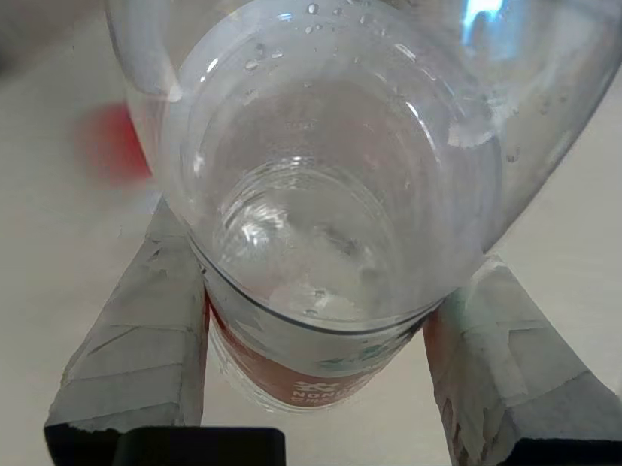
camera depth of the point at (89,280): 34.5 centimeters
spatial distance the point at (418,418) to the point at (131,185): 27.4 centimeters
the point at (101,172) camera range: 38.7 centimeters
the point at (3,369) observed depth: 31.2 centimeters
point-to-point distance the point at (101,172)–the point at (89,280): 9.6 centimeters
distant one of the point at (131,185), the point at (418,418): the point at (131,185)
